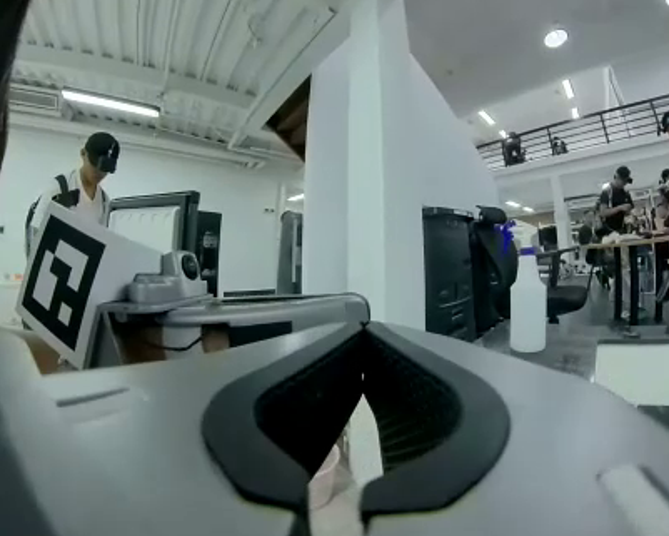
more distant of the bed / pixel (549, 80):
Not in view
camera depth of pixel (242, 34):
1.47 m
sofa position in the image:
No sofa in this image
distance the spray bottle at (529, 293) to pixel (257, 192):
4.22 m
